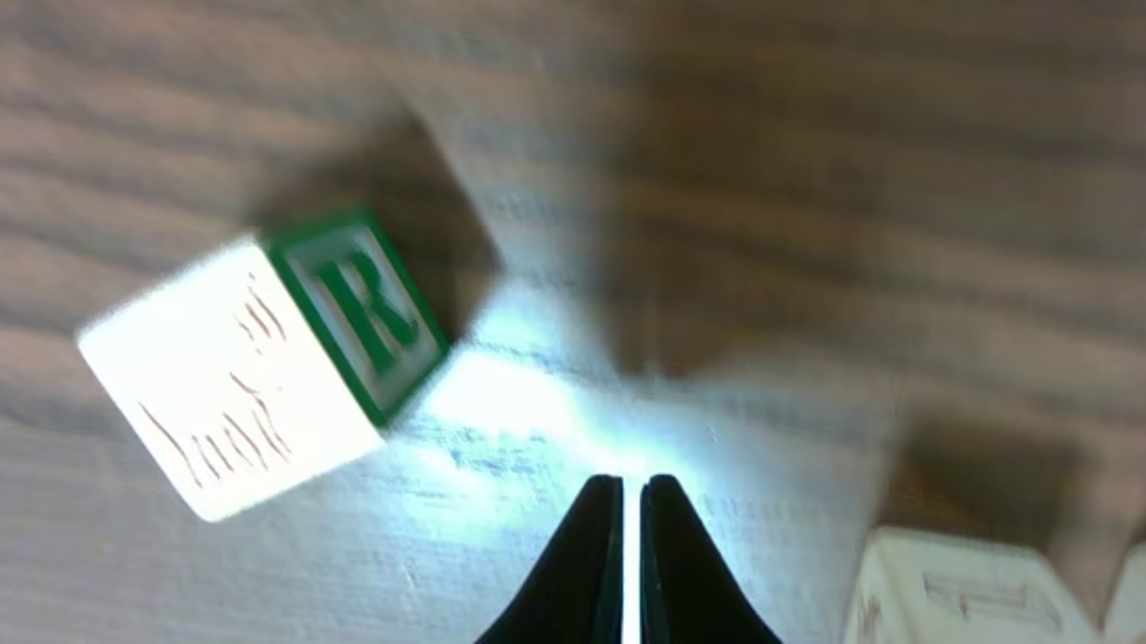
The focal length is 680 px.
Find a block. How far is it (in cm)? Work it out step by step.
Pixel: (266, 358)
Edges: (211, 256), (335, 467)
Size in pixels = √((335 - 211)² + (467 - 256)²) = 245 px
True size ≈ 3.0 cm
Depth = focal length · true size / size in pixels = 680 · 3.0 / 245 = 8.3 cm
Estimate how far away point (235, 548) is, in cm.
13.0
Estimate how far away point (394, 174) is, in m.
0.108
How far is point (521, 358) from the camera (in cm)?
11.4
